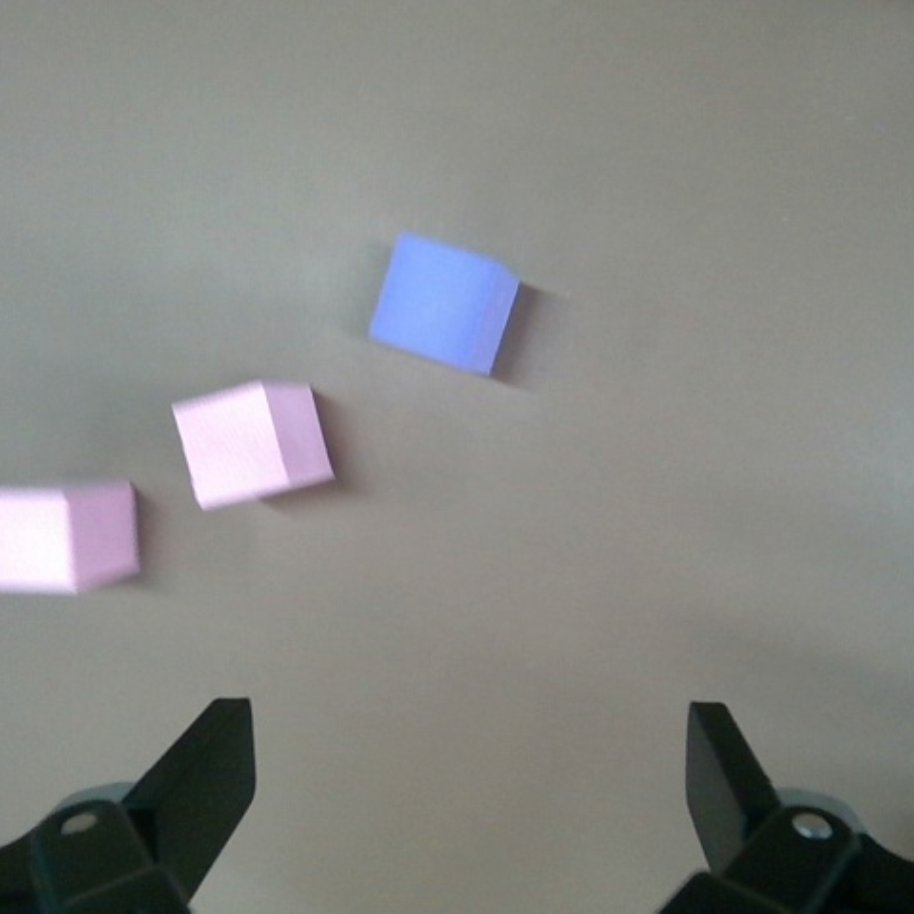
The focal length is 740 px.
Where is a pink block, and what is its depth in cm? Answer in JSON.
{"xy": [250, 437], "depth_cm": 42.5}
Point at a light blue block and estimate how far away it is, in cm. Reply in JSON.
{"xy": [448, 296], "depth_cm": 40.1}
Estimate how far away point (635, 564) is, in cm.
45.4
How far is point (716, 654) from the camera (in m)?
0.449
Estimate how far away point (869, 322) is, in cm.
42.0
